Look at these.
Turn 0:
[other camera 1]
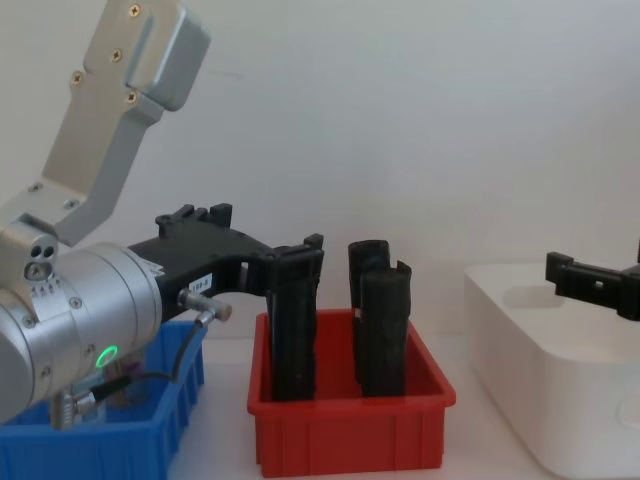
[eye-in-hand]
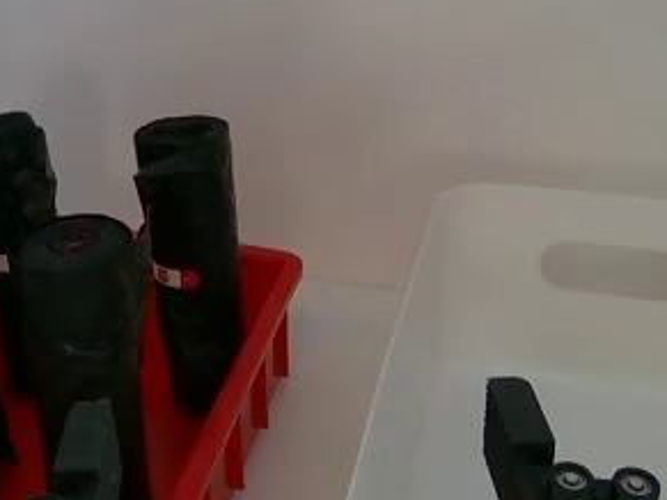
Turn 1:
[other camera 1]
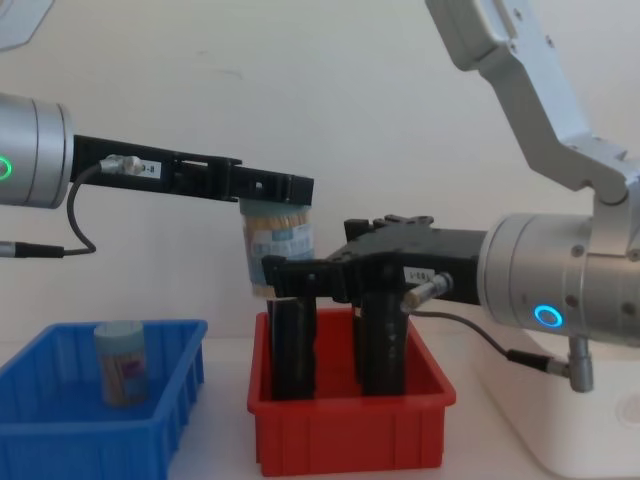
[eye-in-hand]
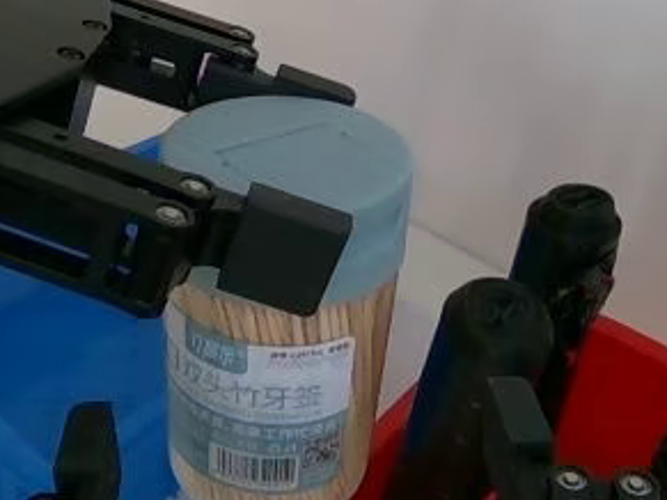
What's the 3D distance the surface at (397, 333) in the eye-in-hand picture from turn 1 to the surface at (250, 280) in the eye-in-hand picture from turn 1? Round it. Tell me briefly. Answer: Close to 41 cm.
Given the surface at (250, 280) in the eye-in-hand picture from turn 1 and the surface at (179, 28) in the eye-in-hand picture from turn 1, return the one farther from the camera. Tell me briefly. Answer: The surface at (179, 28) in the eye-in-hand picture from turn 1 lies farther out.
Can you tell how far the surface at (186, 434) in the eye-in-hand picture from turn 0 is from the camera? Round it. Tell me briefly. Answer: Depth: 49 cm.
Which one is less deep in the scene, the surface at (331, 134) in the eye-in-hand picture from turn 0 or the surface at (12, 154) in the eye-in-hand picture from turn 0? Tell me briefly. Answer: I'd say the surface at (12, 154) in the eye-in-hand picture from turn 0.
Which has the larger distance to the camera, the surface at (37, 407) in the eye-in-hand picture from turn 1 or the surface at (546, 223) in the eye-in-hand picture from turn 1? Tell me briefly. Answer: The more distant is the surface at (37, 407) in the eye-in-hand picture from turn 1.
